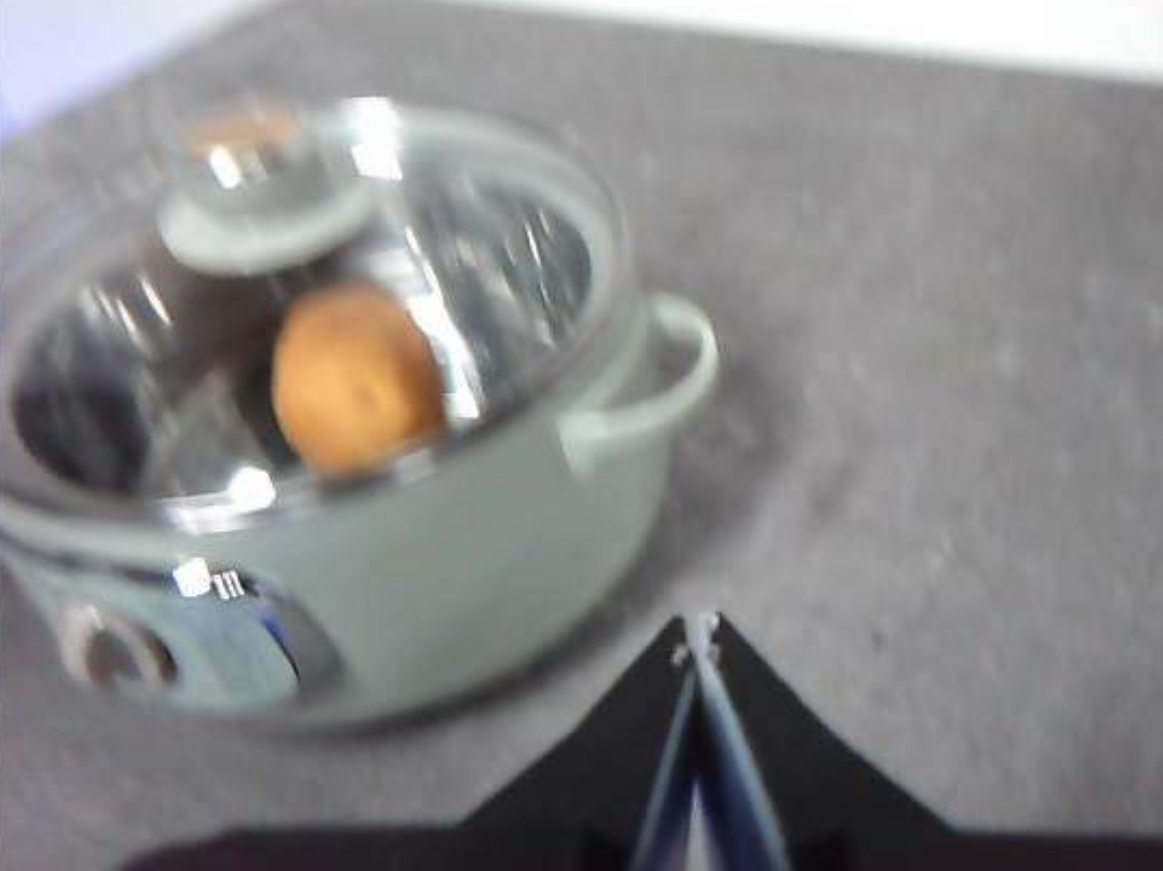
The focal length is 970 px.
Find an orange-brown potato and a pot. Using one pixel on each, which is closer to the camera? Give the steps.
Orange-brown potato: pixel (359, 377), depth ≈ 36.4 cm
Pot: pixel (446, 545), depth ≈ 30.3 cm
Depths: 30.3 < 36.4
Closer: pot
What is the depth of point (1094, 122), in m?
0.65
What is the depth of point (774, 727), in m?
0.10
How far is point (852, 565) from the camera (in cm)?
41.2
